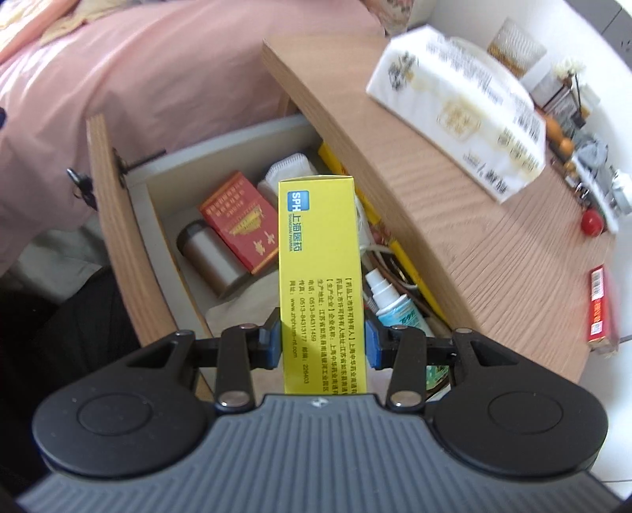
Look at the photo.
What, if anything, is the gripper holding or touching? The gripper is holding a yellow box with printed text on it.
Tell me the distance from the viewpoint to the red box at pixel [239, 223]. 30.8 centimetres from the camera.
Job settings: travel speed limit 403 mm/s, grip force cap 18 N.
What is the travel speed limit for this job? 403 mm/s
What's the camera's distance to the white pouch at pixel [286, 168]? Close to 32.1 centimetres.
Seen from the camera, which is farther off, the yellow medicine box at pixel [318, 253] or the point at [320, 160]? I'd go with the point at [320, 160].
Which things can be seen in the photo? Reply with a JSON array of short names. ["yellow box", "open drawer", "wooden nightstand", "red box in the drawer", "metallic cylinder", "white spray bottle", "cables", "white tissue pack", "pink bedding", "red and white box on the nightstand", "patterned glass", "black and grey gripper"]
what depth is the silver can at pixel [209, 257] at Looks like 28.6 centimetres.
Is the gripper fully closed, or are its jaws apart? Jaws apart, around an object
